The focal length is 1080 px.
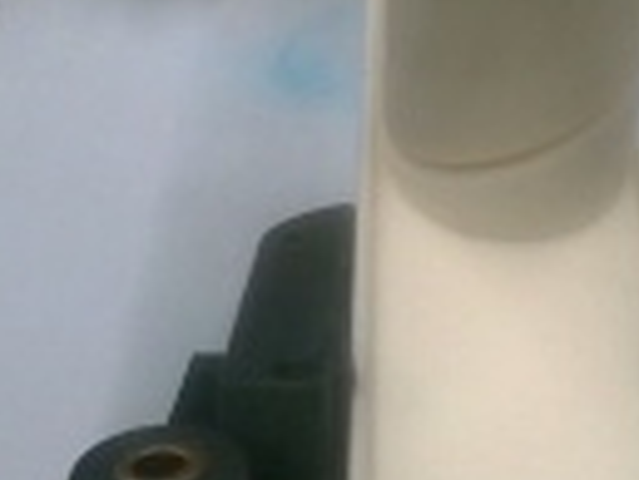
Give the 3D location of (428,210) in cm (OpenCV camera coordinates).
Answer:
(1.0, -0.3, 9.9)

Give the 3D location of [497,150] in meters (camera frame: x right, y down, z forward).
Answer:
(0.016, -0.008, 0.094)

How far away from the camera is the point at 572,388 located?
0.279 ft

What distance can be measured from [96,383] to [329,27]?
11.9 centimetres

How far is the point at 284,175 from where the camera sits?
0.792 feet

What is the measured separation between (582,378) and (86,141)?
0.190 meters

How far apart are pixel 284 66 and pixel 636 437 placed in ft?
0.655

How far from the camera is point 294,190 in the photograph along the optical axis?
9.39 inches

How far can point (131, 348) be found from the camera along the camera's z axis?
0.211m

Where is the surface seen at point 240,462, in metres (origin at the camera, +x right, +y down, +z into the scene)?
(-0.005, 0.015, 0.073)

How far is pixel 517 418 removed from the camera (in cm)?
8.4

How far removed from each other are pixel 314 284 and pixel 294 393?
17 mm

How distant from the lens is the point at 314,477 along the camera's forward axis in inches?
3.12

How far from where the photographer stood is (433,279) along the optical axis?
93 mm

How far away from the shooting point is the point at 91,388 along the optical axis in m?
0.205

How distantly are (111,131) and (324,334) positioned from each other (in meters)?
0.181

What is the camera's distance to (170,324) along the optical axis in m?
0.215
